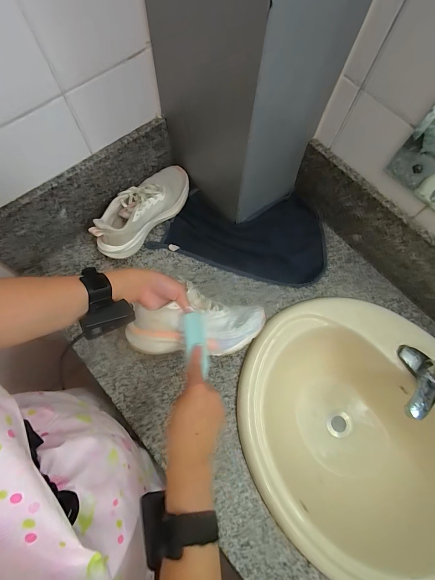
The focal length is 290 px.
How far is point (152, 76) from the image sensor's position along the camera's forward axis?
52.0 centimetres

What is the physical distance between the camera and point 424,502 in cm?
53.1

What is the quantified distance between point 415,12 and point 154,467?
75.3cm

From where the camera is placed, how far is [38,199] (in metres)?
0.50

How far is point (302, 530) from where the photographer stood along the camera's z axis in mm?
474

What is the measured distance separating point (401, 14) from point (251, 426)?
635 millimetres

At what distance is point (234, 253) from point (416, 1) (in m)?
0.44

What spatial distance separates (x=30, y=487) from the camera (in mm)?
221

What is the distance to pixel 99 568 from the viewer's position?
24.3 centimetres

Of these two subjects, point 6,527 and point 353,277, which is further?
point 353,277

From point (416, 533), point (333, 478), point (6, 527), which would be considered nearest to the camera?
point (6, 527)

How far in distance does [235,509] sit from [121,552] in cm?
23.2

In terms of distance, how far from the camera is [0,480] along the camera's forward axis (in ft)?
0.69

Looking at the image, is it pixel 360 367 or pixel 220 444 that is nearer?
pixel 220 444

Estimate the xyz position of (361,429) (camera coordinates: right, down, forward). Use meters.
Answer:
(0.317, 0.307, 0.642)

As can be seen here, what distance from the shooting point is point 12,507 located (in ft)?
0.70

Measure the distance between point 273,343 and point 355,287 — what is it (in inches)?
8.85

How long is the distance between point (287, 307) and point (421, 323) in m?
0.28

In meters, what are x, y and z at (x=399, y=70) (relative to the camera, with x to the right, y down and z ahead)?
(0.254, -0.305, 0.406)

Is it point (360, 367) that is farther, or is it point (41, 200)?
point (360, 367)

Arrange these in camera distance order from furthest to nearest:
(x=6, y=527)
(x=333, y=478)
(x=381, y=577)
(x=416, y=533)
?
(x=333, y=478) > (x=416, y=533) > (x=381, y=577) > (x=6, y=527)

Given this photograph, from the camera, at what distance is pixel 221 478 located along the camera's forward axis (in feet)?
1.64

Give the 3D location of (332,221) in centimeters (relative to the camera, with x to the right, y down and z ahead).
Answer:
(26.0, -15.5, 65.9)
